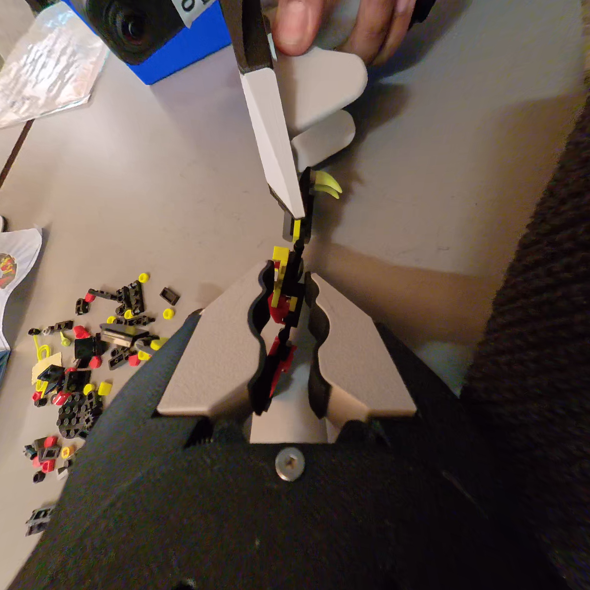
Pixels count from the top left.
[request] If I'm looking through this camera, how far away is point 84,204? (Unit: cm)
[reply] 25.9
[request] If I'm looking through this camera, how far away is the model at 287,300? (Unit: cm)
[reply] 13.7
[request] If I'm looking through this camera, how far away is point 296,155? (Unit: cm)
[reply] 16.2
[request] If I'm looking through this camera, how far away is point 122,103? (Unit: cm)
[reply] 28.8
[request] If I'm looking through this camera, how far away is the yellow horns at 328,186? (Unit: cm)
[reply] 14.6
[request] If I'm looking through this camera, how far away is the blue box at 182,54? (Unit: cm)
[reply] 25.4
